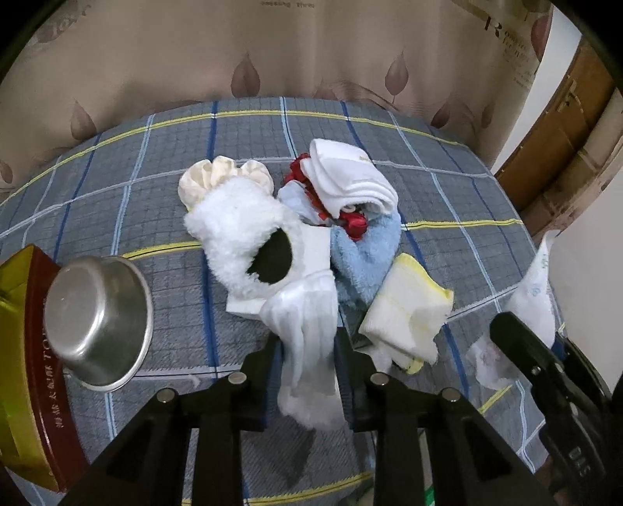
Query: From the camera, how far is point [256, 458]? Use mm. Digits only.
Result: 128
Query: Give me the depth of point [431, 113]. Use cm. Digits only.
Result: 39.1
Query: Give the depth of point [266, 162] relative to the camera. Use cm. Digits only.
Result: 26.0
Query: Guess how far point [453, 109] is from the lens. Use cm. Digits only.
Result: 37.8
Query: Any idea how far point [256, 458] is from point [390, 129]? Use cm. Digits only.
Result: 47.9
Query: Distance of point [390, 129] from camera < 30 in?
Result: yes
